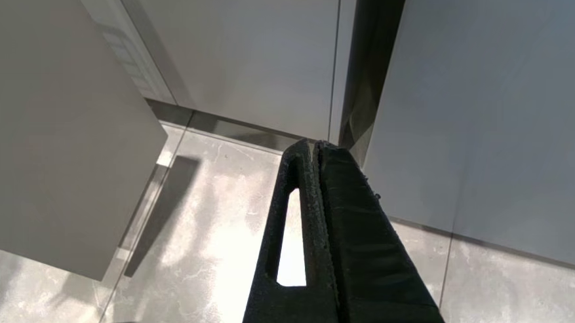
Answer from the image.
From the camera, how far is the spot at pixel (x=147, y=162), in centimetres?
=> 68.4 cm.
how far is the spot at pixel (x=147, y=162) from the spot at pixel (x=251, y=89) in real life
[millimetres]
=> 217 mm.
